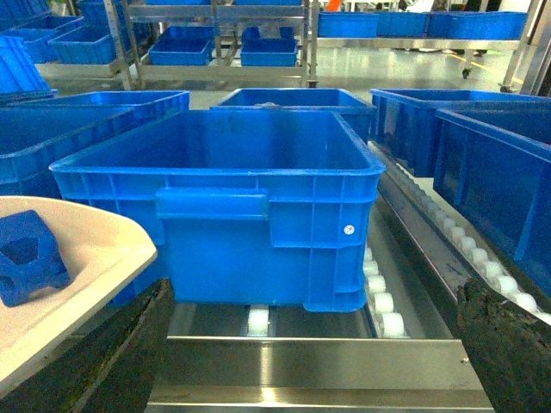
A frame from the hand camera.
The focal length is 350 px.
Which is nearest the camera out of the spot at pixel [452, 191] and the spot at pixel [69, 284]? Tell me briefly. The spot at pixel [69, 284], by the look of it.
Depth estimate for the tray at [78, 268], please. Tell me briefly. Somewhere near 0.322 m.
In terms of distance to the camera, which is greater: the spot at pixel [504, 252] or the spot at pixel [27, 89]? Tell me briefly. The spot at pixel [27, 89] is more distant.
